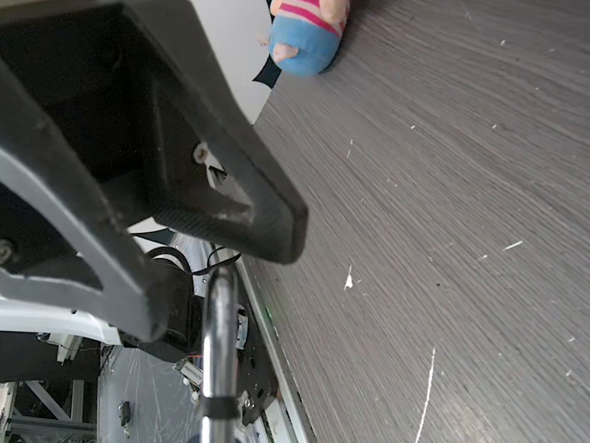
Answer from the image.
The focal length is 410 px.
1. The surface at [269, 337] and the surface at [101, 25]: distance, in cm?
Roughly 35.8 centimeters
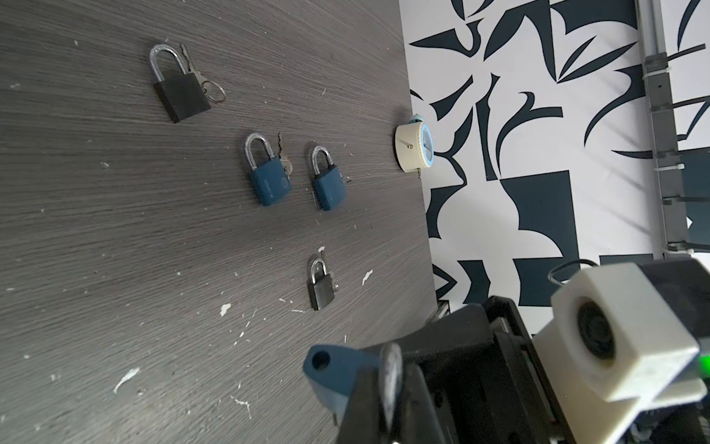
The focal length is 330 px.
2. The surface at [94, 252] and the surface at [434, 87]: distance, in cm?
Roughly 69.5 centimeters
